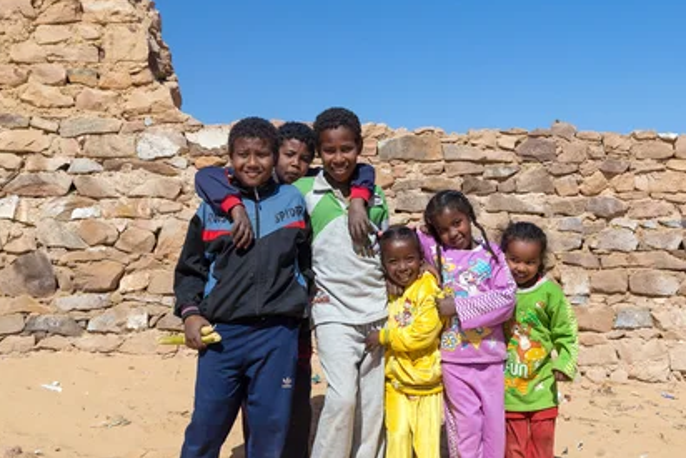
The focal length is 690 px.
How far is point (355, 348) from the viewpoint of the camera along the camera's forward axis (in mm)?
3008

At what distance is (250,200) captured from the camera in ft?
9.92

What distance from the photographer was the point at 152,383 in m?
4.64

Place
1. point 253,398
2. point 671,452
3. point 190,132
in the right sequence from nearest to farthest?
point 253,398
point 671,452
point 190,132

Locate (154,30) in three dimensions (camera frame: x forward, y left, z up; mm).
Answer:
(5817, 1574, 1656)

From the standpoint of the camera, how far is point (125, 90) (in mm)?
5294

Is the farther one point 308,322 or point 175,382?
point 175,382

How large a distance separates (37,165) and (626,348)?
4613mm

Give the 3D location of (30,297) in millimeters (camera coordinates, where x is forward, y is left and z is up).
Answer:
(4930, 2192, -481)

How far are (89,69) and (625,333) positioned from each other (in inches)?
180

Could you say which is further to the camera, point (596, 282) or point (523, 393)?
point (596, 282)

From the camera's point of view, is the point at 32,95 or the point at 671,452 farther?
the point at 32,95

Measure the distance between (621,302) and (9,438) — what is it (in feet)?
14.1

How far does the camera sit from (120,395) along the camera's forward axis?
174 inches

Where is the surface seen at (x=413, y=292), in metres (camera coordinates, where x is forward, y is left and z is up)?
(3.08, -0.32, -0.29)

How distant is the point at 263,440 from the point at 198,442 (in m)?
0.26

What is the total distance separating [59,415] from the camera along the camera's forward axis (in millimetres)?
4114

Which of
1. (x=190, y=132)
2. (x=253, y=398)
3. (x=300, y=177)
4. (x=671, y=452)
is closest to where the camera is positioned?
(x=253, y=398)

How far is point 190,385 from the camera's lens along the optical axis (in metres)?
4.67

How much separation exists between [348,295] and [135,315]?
98.5 inches

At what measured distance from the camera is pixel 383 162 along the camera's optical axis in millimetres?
5313

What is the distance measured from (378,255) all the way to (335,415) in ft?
2.39

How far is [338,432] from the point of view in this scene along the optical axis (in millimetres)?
2977
